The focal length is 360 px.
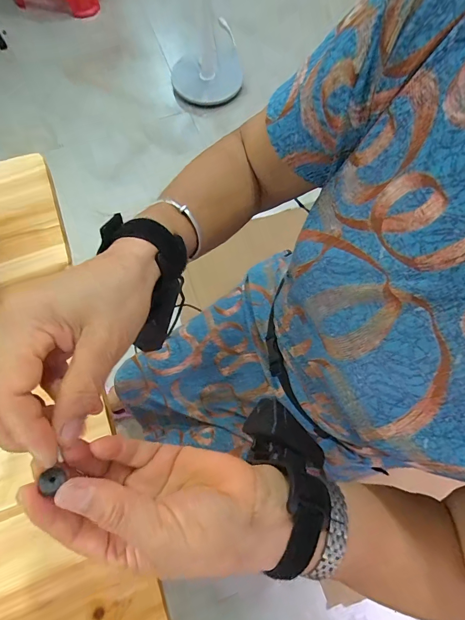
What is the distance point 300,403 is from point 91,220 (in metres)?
1.073

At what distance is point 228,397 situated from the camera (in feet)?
1.984

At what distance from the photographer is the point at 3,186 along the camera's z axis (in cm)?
42.9

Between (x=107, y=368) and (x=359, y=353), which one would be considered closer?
(x=107, y=368)

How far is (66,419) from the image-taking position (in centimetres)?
19.2

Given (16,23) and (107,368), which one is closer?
(107,368)

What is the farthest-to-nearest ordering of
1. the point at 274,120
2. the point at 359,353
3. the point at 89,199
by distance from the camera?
the point at 89,199
the point at 274,120
the point at 359,353

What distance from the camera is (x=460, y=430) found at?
20.5 cm

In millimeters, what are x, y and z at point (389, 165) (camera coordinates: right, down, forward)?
(97, -89, 221)

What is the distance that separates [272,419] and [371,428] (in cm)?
7.2

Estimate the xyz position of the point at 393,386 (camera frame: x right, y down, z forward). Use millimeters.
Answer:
(106, 50, 235)

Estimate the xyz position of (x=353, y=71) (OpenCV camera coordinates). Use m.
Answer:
(0.078, -0.154, 0.230)

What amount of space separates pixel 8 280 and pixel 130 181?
3.397 feet

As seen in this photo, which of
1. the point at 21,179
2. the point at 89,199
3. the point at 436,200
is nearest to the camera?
the point at 436,200

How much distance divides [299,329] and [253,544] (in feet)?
0.725

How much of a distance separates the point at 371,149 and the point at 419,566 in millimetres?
284

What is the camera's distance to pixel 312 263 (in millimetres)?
289

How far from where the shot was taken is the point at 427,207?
19.7cm

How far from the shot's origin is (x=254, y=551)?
0.203 meters

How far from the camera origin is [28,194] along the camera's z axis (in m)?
0.427

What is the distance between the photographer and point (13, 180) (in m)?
0.430

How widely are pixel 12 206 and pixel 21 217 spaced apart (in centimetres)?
1.9

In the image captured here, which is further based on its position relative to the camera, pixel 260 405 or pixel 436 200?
pixel 260 405
